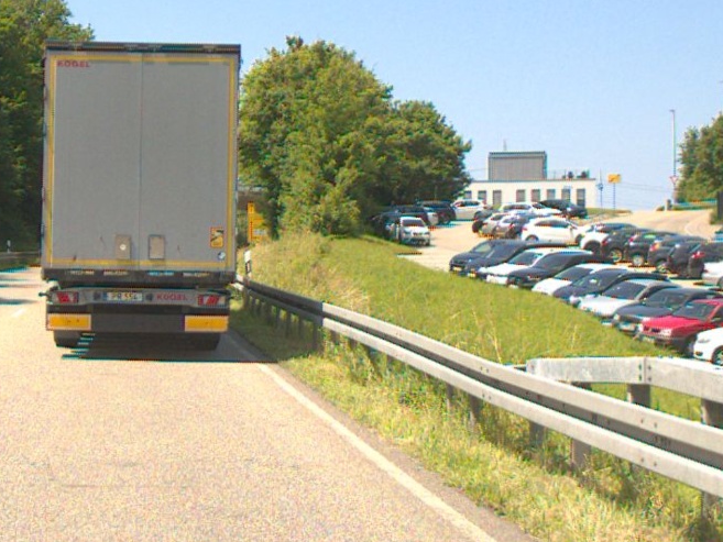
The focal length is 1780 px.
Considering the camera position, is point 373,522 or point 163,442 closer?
point 373,522

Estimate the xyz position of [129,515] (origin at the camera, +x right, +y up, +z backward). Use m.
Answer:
(-1.31, -1.32, -9.99)

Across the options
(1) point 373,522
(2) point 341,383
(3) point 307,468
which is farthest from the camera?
(2) point 341,383

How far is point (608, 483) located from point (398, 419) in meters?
4.17

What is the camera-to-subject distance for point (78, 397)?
17.4 metres

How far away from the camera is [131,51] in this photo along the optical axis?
72.8 feet

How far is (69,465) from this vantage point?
477 inches

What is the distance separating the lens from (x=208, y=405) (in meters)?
17.1

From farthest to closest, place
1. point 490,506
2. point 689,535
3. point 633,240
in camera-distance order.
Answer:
point 633,240
point 490,506
point 689,535

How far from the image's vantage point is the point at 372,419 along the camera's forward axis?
1580cm

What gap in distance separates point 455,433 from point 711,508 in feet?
16.2

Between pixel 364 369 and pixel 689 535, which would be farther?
pixel 364 369

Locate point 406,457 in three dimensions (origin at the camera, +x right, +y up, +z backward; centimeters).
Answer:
(32, -130, -1321)

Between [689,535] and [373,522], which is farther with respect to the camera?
[373,522]

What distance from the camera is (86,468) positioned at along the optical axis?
12.0 m

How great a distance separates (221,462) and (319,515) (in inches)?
95.0

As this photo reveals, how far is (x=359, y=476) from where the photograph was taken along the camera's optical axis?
12.1 meters

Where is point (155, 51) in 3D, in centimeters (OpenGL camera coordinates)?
(-259, 264, -2224)

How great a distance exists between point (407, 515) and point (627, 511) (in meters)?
1.24

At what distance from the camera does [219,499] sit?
10812 millimetres

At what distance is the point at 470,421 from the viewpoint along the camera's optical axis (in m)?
14.5

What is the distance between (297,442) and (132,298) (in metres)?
8.92

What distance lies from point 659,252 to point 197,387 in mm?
59773
